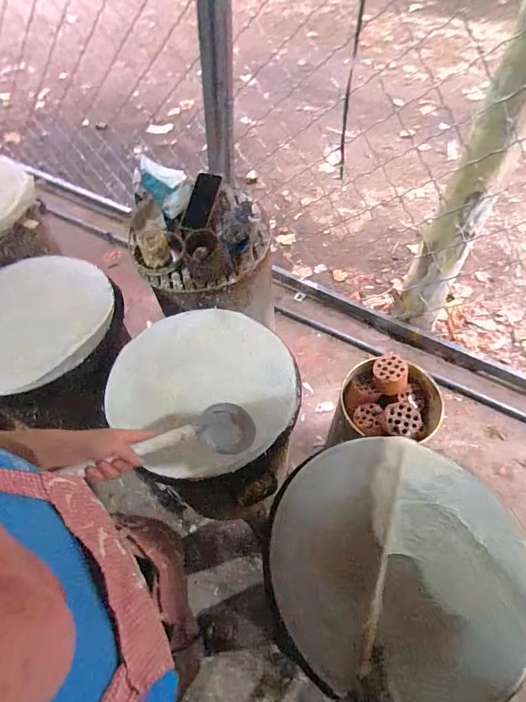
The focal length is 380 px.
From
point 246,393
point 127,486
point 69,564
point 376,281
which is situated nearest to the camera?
point 69,564

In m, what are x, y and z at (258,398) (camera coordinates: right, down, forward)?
(-0.009, 0.095, 0.722)

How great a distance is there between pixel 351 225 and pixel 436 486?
1.94 m

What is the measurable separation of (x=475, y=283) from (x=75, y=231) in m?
2.26

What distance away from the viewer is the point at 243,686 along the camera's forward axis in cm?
104.5

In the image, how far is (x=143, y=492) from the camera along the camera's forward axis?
1394 millimetres

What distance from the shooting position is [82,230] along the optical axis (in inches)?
89.06

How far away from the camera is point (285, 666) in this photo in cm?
105.9

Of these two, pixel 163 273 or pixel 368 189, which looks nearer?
pixel 163 273

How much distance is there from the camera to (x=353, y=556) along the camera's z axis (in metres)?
0.55

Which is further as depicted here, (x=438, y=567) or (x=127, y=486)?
(x=127, y=486)

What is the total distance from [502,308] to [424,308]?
539 millimetres

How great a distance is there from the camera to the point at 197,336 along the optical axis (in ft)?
2.64

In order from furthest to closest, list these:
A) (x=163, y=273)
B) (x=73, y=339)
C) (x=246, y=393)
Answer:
1. (x=163, y=273)
2. (x=73, y=339)
3. (x=246, y=393)

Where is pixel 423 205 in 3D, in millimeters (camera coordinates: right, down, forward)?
(958, -855, 2356)

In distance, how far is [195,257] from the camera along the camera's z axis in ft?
2.77

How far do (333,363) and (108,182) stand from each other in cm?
188.0

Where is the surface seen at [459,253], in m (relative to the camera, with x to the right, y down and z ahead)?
(0.734, -0.357, 1.464)

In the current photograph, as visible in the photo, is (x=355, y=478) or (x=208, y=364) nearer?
(x=355, y=478)

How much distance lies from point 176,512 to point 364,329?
1.15 m

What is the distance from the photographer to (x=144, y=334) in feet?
2.63

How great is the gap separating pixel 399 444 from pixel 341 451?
3.91 inches

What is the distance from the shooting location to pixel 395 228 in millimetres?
2248
